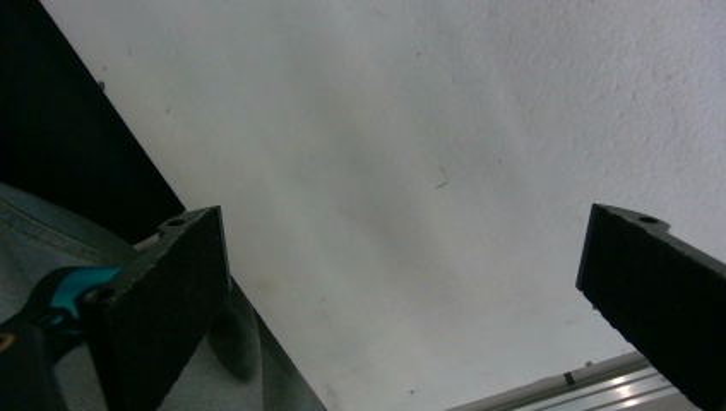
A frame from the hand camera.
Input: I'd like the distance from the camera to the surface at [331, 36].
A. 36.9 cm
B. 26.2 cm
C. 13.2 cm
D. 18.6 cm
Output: C. 13.2 cm
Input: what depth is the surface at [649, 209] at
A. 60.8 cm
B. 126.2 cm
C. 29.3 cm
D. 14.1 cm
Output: D. 14.1 cm
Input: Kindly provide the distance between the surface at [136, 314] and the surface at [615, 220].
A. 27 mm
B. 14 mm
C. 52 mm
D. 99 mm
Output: D. 99 mm
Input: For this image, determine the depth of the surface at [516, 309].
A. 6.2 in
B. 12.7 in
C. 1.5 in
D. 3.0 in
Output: A. 6.2 in
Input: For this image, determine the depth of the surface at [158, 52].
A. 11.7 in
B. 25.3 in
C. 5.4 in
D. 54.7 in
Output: C. 5.4 in
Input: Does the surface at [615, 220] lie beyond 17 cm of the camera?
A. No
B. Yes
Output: A. No
